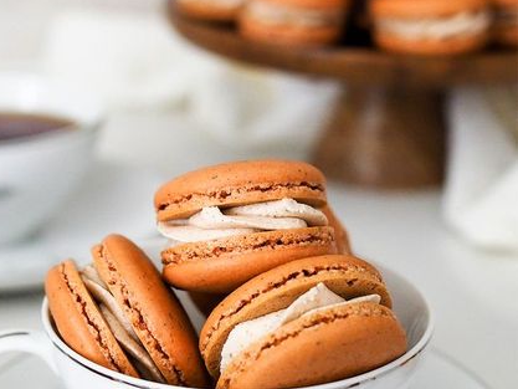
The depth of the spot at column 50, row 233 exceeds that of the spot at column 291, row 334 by 23 centimeters.
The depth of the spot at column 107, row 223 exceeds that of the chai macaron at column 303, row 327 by 24 centimeters.
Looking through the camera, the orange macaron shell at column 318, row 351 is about 37 centimeters away.
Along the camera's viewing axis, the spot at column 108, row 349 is 40 centimeters out.
